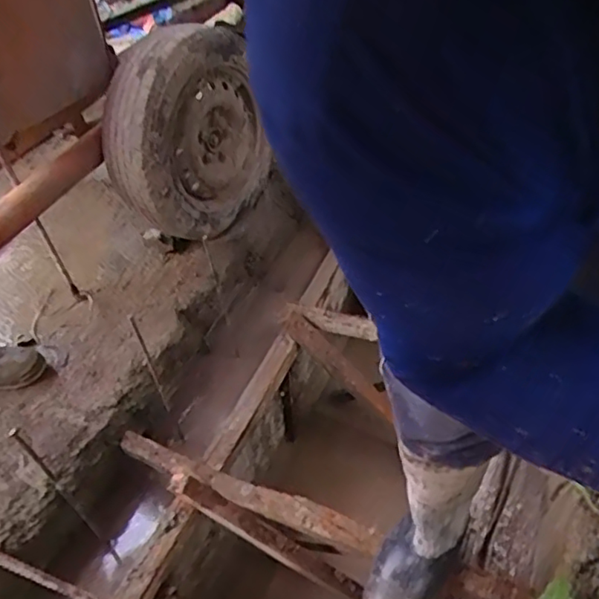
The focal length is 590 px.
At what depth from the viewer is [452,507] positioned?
0.979m

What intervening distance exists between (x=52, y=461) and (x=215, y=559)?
0.506 meters

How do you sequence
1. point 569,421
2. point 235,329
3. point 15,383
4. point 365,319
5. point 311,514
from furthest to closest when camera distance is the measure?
point 235,329, point 365,319, point 15,383, point 311,514, point 569,421

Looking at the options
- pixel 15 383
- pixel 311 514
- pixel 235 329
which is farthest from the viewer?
pixel 235 329

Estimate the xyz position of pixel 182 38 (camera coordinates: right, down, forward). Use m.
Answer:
(-0.298, -0.666, 1.507)

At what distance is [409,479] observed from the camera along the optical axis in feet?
3.065

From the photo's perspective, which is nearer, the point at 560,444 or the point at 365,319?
the point at 560,444

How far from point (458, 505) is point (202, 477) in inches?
22.16

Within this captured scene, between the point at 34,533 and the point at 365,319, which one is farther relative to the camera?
the point at 365,319

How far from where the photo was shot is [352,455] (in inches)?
75.54

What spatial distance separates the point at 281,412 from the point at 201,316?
14.01 inches

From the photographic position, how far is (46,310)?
1.570 meters

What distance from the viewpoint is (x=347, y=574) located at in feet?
4.565

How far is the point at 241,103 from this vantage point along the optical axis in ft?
5.676

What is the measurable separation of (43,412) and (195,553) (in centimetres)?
47.9

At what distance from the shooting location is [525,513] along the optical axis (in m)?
1.307

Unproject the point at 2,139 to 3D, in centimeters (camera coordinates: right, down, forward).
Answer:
(-68.4, -36.9, 136.1)

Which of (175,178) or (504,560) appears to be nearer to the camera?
(504,560)

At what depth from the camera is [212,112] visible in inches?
64.42

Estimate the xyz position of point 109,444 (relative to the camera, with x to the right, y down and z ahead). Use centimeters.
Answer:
(-42.5, 32.5, 132.2)

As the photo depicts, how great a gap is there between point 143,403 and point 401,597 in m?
0.734

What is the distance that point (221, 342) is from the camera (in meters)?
1.677

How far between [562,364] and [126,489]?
124.6 centimetres
